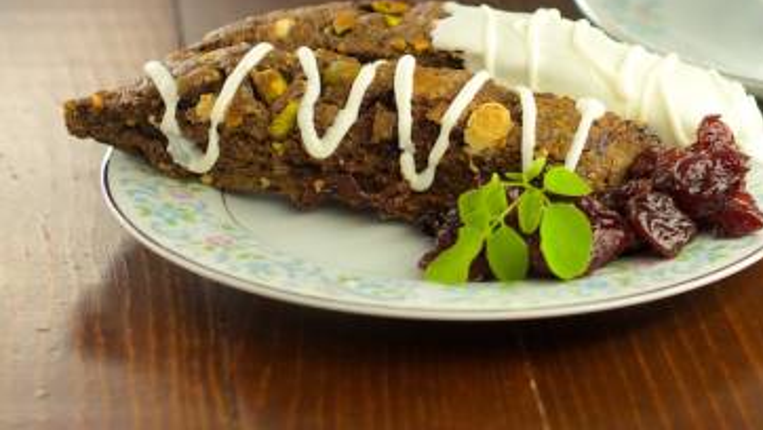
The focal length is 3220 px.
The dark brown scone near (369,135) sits 27.9 in from the camera.
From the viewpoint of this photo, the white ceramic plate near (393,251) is 27.8 in away.
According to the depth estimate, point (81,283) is 27.9 in from the camera.
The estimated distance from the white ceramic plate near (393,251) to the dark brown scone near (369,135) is 1.0 in.
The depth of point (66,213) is 29.1 in.
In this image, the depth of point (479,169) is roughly 27.7 in.
